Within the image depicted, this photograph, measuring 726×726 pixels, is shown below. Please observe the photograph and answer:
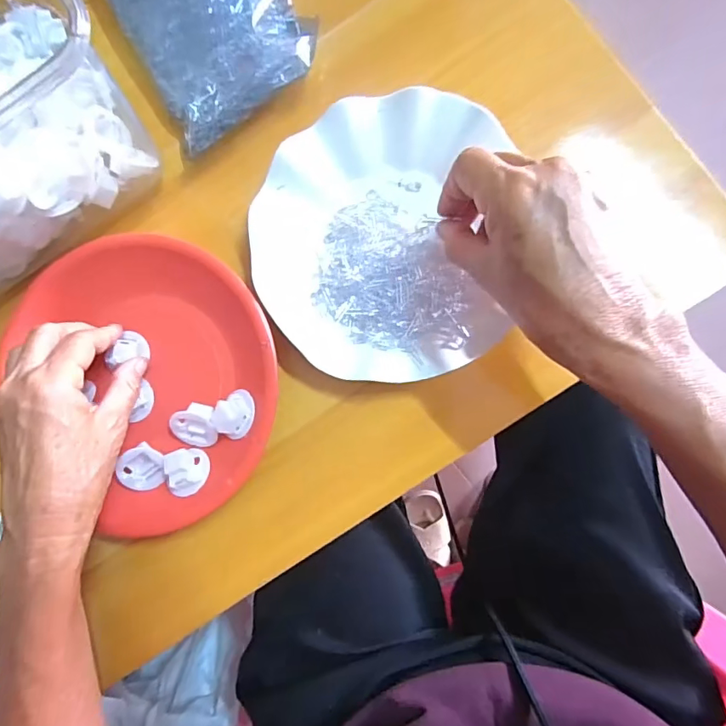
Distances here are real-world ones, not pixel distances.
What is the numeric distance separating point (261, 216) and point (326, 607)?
0.994ft

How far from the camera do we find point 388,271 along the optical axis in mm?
320

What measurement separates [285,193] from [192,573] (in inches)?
10.57

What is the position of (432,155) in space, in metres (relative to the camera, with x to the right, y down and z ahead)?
(0.045, -0.136, 0.332)

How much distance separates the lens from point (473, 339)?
313mm

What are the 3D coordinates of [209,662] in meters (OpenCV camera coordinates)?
(-0.178, 0.347, 0.553)

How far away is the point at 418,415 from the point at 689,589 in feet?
0.957

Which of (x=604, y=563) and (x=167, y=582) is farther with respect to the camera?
(x=604, y=563)

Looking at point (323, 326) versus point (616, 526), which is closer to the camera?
point (323, 326)

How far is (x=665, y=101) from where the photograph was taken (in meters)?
1.262

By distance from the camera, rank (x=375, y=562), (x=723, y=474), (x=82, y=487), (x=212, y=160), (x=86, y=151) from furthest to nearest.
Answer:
(x=375, y=562) → (x=212, y=160) → (x=86, y=151) → (x=82, y=487) → (x=723, y=474)

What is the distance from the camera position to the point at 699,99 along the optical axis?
120.2 cm

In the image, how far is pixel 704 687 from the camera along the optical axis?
39.1 cm

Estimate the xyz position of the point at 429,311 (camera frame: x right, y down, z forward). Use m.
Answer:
(0.042, -0.033, 0.318)

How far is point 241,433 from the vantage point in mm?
319

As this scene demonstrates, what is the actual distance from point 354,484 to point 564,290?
18.4cm

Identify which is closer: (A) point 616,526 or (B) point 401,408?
(B) point 401,408

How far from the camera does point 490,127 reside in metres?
0.320

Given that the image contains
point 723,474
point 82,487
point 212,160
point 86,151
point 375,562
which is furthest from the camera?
point 375,562

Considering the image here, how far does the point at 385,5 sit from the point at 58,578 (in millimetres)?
427

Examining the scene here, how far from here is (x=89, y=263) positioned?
1.077 feet

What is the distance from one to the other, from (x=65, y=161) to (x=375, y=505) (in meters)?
0.299

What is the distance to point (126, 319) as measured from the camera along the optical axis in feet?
1.141
